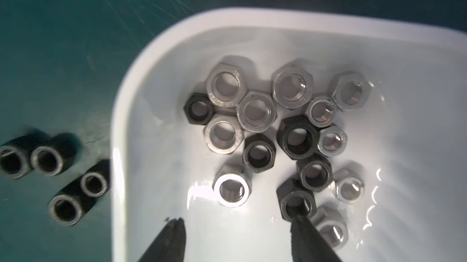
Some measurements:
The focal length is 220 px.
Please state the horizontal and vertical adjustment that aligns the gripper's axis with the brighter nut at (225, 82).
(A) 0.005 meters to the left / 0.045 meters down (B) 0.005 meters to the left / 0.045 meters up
(B)
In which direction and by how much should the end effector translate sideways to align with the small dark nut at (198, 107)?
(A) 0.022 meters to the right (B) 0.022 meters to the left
(B)
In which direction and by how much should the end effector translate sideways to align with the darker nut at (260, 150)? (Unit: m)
0.018 meters to the right
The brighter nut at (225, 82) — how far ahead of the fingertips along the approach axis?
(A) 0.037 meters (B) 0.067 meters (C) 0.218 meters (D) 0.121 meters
(B)
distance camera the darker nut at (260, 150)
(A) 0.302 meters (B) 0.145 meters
(B)
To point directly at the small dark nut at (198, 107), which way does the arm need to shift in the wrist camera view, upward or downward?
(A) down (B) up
(B)
